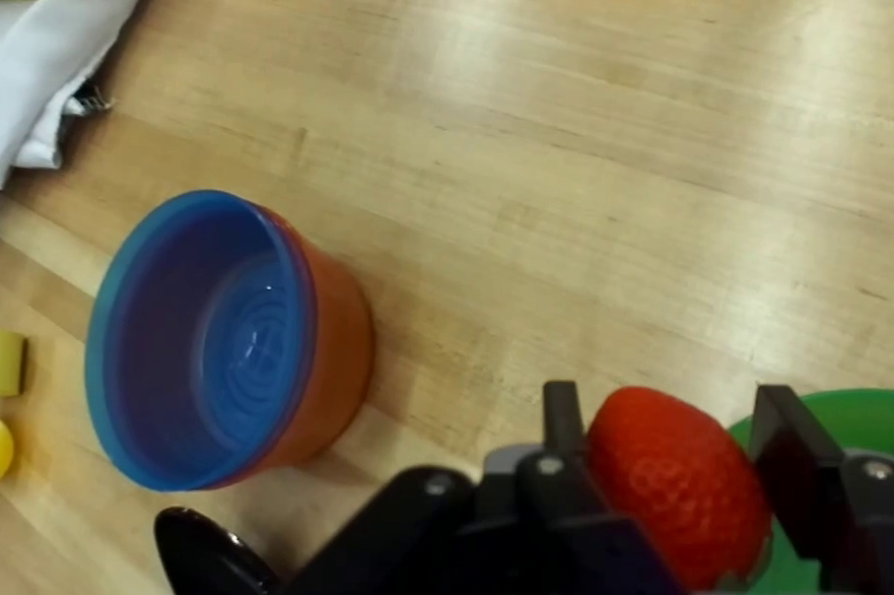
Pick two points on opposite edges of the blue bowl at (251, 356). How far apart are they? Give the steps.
True span ~ 11.7 cm
Opposite edges: (186, 490), (214, 192)
Span in pixels = sqrt((214 - 186)**2 + (490 - 192)**2) = 299 px
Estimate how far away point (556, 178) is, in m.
0.29
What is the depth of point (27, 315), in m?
0.44
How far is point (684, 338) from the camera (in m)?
0.26
